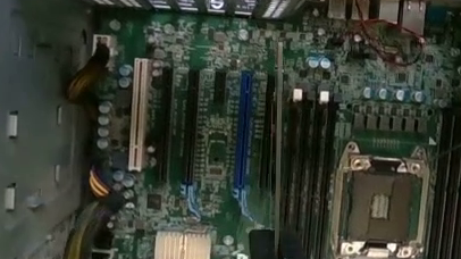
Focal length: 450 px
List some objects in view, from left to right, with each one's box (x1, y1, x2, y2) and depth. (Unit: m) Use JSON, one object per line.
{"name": "black memory slot", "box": [158, 68, 174, 183], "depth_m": 0.348}
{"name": "black memory slot", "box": [183, 69, 200, 184], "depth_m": 0.349}
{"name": "black memory slot", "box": [212, 70, 227, 107], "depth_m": 0.348}
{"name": "blue expansion slot", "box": [234, 72, 253, 195], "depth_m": 0.352}
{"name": "black memory slot", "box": [259, 75, 276, 190], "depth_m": 0.356}
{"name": "black memory slot", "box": [282, 102, 300, 229], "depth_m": 0.358}
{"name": "black memory slot", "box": [286, 101, 307, 231], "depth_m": 0.359}
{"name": "black memory slot", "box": [293, 100, 313, 248], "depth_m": 0.361}
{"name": "black memory slot", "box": [300, 101, 327, 258], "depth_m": 0.362}

